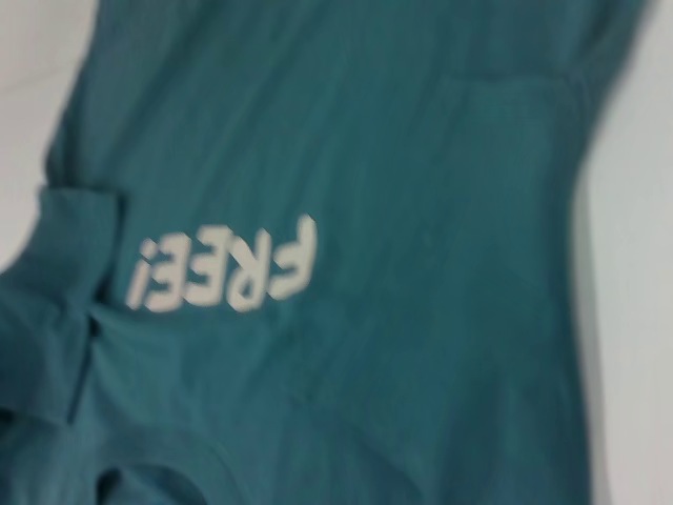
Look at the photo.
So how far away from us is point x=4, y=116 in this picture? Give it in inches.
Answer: 28.7
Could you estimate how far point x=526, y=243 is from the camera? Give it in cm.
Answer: 29.1
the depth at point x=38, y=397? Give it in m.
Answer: 0.495
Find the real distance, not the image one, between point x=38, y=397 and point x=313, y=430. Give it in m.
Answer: 0.271
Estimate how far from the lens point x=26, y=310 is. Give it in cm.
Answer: 53.5
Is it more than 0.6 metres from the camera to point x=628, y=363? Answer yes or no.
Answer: No.
